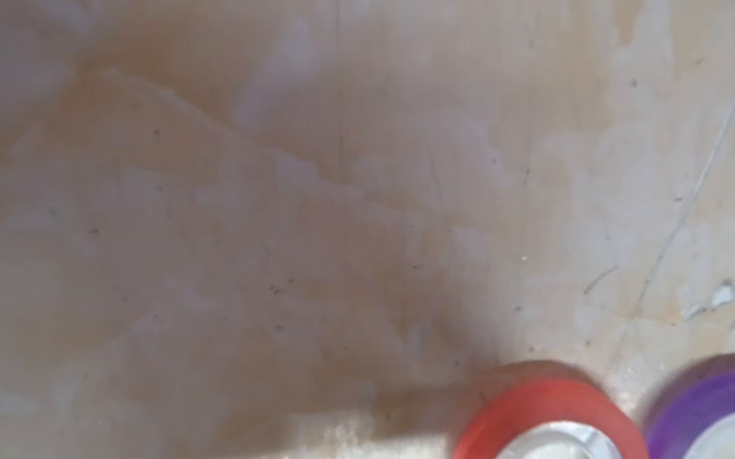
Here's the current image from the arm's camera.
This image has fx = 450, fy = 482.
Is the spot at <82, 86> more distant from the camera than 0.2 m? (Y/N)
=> N
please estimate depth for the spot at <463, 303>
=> 10.9 cm
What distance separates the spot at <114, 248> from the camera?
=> 10.9 cm
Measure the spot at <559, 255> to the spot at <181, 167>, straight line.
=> 9.0 cm
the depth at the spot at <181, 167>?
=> 10.6 cm
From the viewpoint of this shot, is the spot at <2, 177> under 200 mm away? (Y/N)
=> Y
